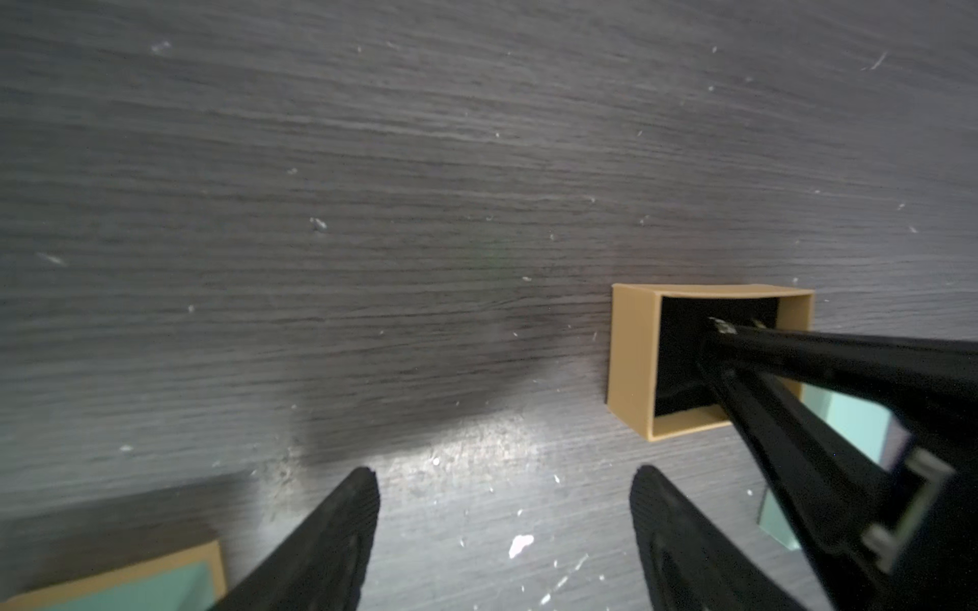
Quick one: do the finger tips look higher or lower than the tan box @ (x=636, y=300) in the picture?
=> Lower.
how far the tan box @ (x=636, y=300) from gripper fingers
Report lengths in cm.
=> 7.5 cm.
